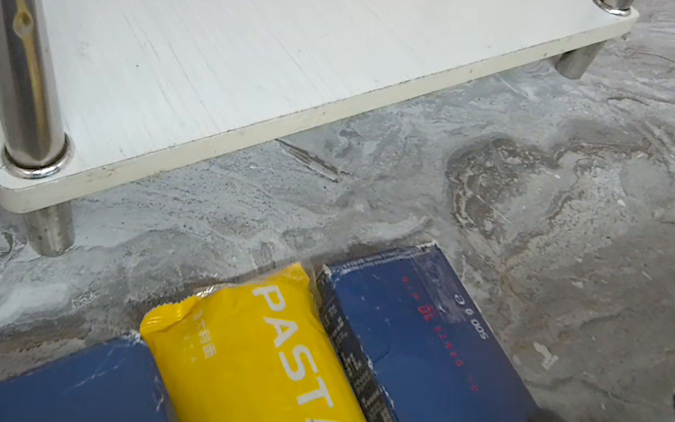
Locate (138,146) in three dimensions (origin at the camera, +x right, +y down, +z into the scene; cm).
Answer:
(-9.6, -2.9, 24.2)

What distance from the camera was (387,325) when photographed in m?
0.260

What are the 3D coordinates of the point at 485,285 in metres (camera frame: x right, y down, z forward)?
(0.085, 0.039, 0.339)

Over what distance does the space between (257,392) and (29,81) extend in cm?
15.2

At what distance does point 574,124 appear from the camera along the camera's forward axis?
18.31 inches

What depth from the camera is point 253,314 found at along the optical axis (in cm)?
25.4

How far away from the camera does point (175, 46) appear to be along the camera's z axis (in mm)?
291

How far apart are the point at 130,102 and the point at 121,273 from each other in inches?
3.34

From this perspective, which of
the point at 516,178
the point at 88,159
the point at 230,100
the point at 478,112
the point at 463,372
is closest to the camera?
the point at 88,159

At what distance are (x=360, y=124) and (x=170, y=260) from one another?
174 mm

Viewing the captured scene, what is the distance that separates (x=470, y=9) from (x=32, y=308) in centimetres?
34.8

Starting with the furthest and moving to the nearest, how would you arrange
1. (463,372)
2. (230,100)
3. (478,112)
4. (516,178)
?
1. (478,112)
2. (516,178)
3. (230,100)
4. (463,372)

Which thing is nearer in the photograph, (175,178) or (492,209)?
(175,178)

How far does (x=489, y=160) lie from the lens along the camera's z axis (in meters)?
0.408

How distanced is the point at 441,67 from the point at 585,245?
0.477ft

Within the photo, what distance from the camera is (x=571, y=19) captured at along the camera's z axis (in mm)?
434

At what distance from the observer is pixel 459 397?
0.247 meters

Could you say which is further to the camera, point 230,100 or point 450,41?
point 450,41

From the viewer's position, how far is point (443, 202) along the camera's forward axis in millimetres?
370

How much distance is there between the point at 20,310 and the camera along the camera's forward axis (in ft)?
0.813

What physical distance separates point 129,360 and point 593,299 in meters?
0.285

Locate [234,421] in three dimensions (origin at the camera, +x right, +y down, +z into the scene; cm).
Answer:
(-4.4, 7.9, 22.5)

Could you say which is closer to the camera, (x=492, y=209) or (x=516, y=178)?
(x=492, y=209)
